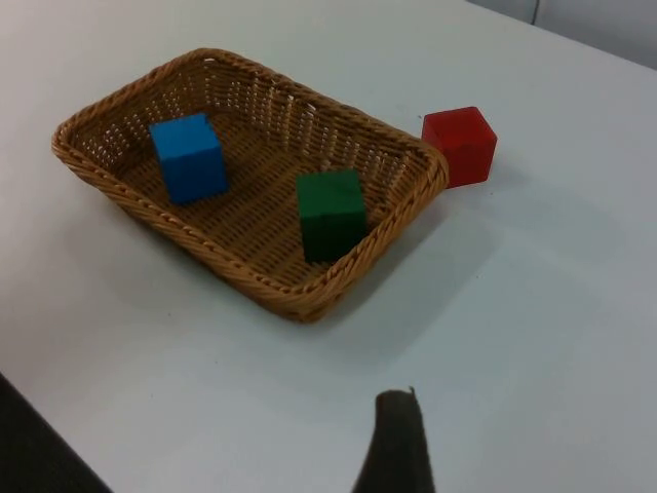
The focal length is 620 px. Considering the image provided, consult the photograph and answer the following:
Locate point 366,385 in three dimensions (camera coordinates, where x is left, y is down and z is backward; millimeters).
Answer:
(-27, 83, -430)

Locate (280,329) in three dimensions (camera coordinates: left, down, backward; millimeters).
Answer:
(34, 48, -463)

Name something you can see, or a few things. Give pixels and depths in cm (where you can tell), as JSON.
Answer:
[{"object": "blue cube", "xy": [187, 156], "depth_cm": 50.7}, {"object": "red cube", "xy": [461, 144], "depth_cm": 52.7}, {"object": "green cube", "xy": [331, 213], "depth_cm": 45.5}, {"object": "woven wicker basket", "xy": [114, 169]}]

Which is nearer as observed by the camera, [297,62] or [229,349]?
[229,349]

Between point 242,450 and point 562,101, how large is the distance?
1.570ft

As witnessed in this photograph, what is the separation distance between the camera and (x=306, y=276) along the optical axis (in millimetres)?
485

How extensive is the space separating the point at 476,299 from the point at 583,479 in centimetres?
14.6

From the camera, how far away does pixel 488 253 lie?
510 mm

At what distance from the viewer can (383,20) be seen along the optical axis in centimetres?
75.7

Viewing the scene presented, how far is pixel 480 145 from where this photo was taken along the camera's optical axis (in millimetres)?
531

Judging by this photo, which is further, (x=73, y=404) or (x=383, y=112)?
(x=383, y=112)

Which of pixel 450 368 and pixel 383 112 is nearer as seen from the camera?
pixel 450 368

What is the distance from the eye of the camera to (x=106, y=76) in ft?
2.241

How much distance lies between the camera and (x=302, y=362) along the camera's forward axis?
1.454ft

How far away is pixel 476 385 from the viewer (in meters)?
0.430

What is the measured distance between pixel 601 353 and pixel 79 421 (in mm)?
360

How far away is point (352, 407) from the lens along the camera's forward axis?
0.420 metres

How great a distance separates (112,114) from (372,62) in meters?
0.295
